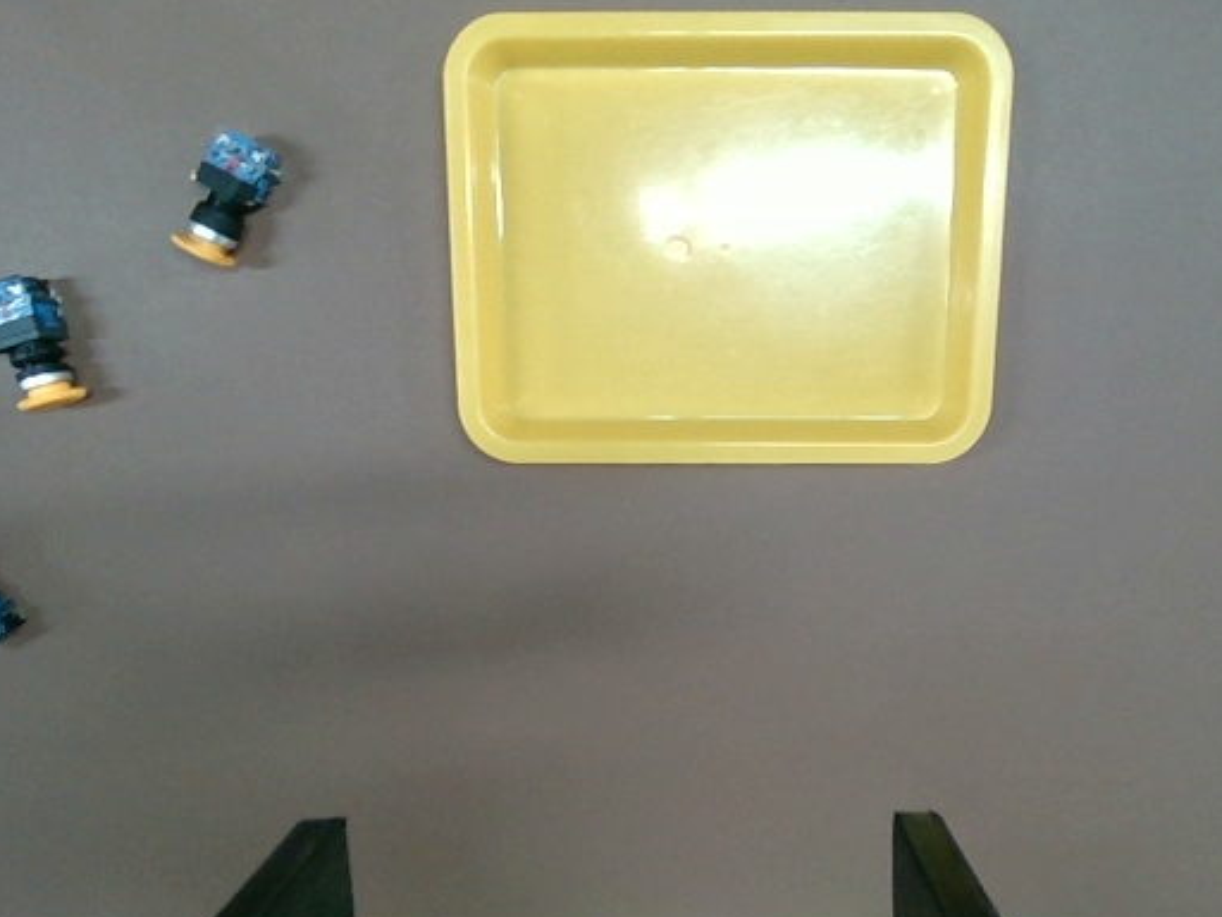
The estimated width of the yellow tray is 33 centimetres.
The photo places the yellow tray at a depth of 58 centimetres.
